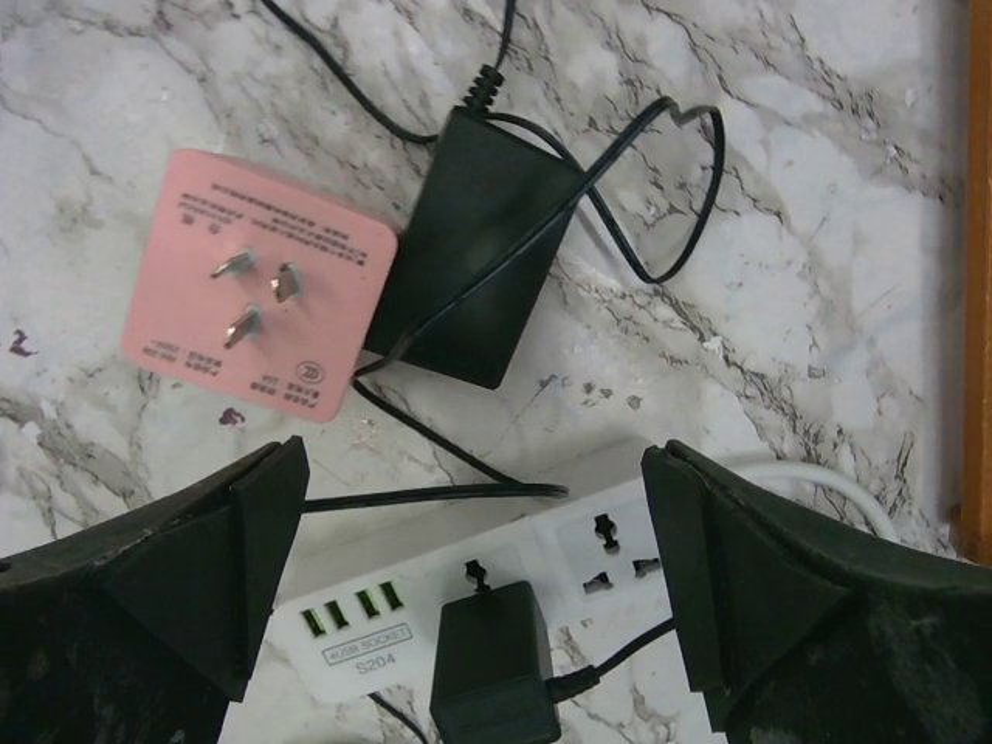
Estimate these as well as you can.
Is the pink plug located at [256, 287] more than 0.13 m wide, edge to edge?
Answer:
Nope.
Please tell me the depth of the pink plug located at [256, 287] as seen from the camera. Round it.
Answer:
0.16 m.
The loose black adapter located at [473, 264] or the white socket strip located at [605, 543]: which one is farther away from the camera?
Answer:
The white socket strip.
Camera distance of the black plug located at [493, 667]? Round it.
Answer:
0.18 m.
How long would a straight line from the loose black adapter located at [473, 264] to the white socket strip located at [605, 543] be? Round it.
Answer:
0.11 m.
